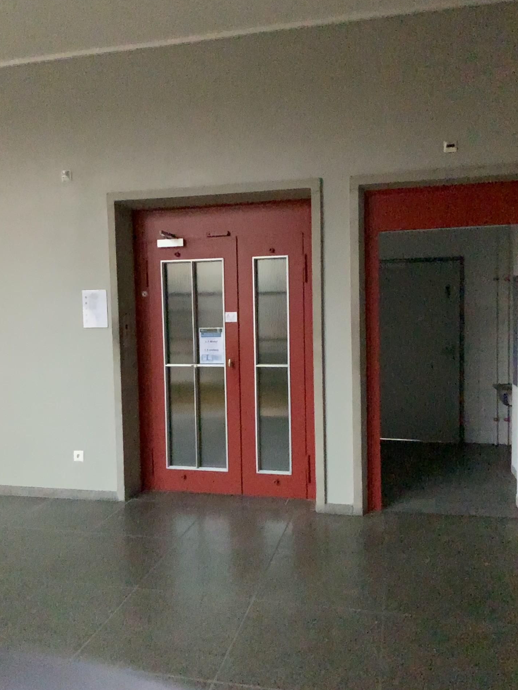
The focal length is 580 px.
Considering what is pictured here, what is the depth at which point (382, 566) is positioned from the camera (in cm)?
340

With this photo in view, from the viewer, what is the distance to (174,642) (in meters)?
2.69

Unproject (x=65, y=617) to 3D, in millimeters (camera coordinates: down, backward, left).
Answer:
(1355, -2895, 961)

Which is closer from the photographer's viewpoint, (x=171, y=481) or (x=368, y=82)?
(x=368, y=82)

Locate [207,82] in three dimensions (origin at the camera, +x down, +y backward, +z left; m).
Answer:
(-1.99, -4.36, 0.39)

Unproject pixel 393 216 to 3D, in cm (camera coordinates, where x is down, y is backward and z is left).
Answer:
(-93, -418, -97)

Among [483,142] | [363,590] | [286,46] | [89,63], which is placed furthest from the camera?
[89,63]

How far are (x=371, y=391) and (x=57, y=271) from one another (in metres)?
2.69

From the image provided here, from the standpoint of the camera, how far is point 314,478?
4559mm

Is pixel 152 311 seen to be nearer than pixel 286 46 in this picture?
No

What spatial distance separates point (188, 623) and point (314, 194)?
9.65 ft

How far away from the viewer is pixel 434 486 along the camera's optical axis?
15.6ft

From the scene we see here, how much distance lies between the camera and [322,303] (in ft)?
14.2

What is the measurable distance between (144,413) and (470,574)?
110 inches

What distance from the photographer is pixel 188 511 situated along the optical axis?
4.40m

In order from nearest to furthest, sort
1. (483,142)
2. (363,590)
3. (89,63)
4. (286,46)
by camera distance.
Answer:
(363,590)
(483,142)
(286,46)
(89,63)

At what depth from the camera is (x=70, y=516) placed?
4270 millimetres

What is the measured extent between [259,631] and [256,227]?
2934mm

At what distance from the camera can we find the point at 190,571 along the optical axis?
3.37 m

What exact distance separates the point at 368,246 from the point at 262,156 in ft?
3.41

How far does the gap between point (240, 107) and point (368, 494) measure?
304 cm

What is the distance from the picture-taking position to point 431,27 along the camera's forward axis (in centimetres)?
396

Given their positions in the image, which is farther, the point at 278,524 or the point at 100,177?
the point at 100,177
